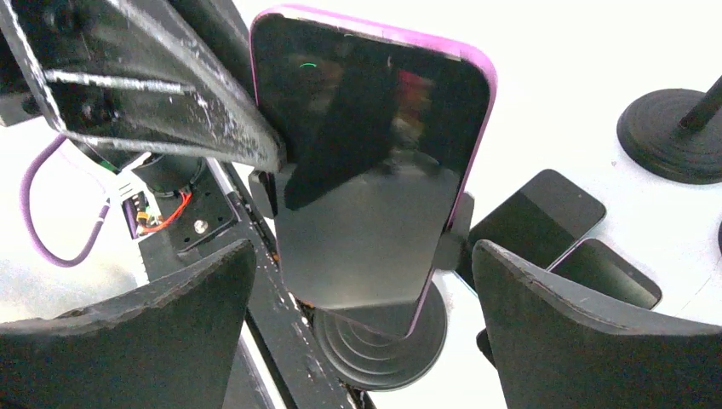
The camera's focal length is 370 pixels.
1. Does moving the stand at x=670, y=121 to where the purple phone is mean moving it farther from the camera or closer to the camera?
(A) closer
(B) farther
A
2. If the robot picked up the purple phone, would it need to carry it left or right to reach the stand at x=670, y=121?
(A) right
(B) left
A
